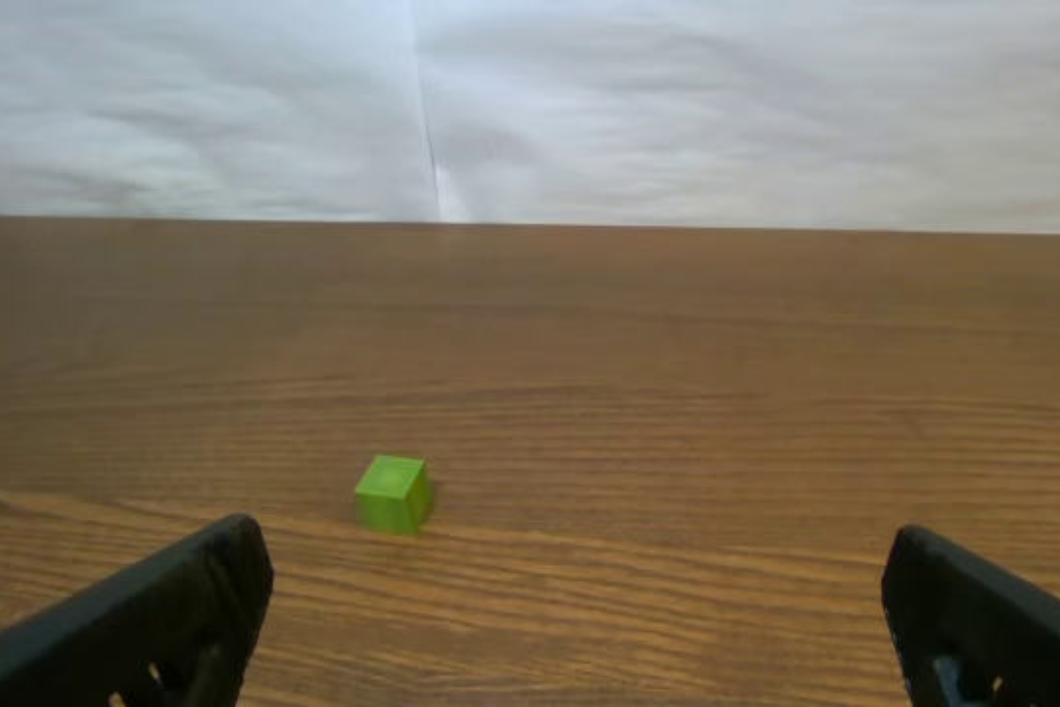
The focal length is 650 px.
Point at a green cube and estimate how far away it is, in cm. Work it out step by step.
Location: (393, 493)
Opposite edges: (393, 456), (393, 531)
Apparent size = 531 - 456 = 75 px
True size ~ 3.7 cm
Distance = focal length * true size / apparent size = 650 * 3.7 / 75 = 32.1 cm
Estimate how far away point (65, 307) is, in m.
0.533
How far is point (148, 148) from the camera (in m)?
0.656
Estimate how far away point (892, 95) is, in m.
0.539
